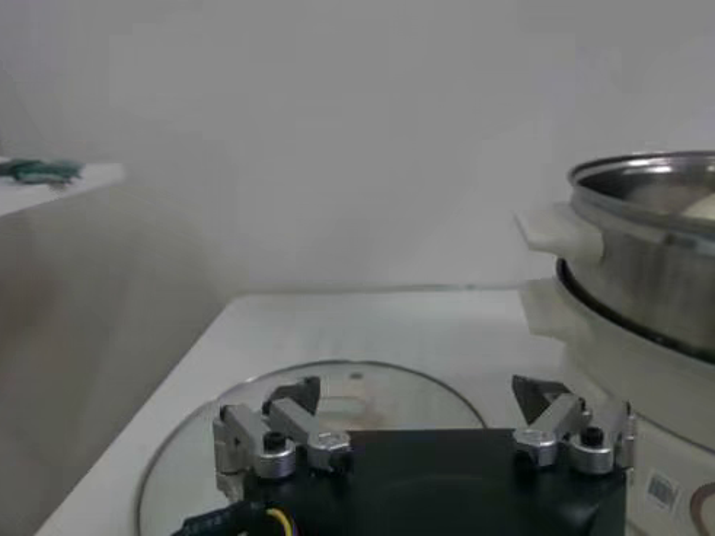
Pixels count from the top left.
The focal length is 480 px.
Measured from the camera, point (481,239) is 68.2 cm away.
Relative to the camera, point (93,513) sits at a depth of 36.7 cm.
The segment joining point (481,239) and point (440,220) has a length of 6.6 cm.
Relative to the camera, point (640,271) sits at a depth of 25.5 cm.
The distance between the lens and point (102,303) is 78.6 cm.
